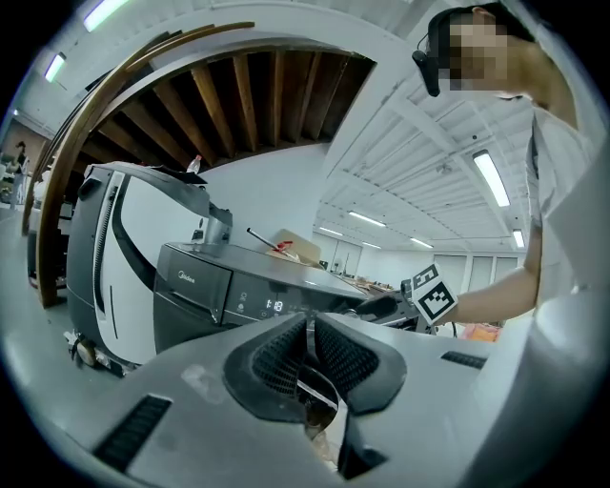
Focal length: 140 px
- What's the camera's distance to point [398, 182]?
- 2.20 m
- From the camera's point of view, is point [277, 227] more than 4 m away? (Y/N)
- N
- Please identify which of point [371, 308] and point [415, 190] is nearest the camera.
- Point [371, 308]
- Compute the depth of point [215, 155] in camera coordinates.
- 1.38 m
